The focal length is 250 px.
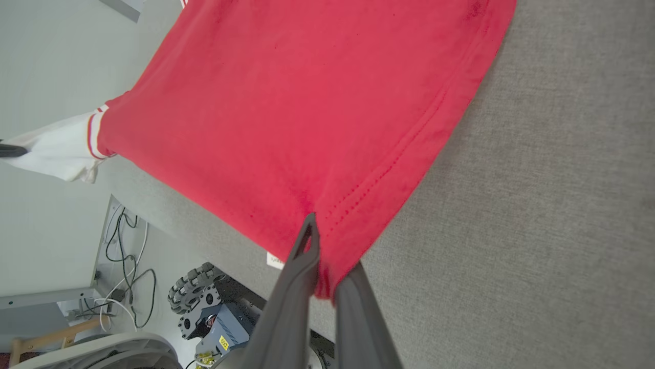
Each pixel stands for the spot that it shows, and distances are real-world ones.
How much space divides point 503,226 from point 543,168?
0.042 m

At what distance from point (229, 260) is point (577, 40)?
32.3 cm

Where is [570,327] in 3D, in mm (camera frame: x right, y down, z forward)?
(139, 70, 137)

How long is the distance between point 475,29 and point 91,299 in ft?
6.842

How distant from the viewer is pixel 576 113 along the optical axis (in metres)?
0.143

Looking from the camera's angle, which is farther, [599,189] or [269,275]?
[269,275]

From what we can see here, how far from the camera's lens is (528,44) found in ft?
0.522

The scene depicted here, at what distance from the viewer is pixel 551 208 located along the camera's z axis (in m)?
0.147

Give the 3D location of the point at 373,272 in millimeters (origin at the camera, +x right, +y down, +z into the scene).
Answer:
(38, 57, 208)

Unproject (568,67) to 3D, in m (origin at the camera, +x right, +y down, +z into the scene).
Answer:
(0.147, -0.082, 0.146)

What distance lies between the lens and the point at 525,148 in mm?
156

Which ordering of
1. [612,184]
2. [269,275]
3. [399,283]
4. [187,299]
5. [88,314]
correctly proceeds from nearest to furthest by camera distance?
[612,184], [399,283], [269,275], [187,299], [88,314]

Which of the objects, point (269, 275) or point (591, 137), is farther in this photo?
point (269, 275)

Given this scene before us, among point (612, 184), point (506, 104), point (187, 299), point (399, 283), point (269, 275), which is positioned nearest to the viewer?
point (612, 184)

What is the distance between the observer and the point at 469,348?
0.544ft

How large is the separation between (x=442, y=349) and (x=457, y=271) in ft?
0.184

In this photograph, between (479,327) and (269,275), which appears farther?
(269,275)

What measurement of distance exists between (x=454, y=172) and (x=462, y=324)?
0.342 ft

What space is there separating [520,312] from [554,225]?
0.056 m

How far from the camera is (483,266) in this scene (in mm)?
164

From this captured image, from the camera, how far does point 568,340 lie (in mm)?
137

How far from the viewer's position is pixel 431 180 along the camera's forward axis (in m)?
0.186

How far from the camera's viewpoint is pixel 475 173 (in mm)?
170
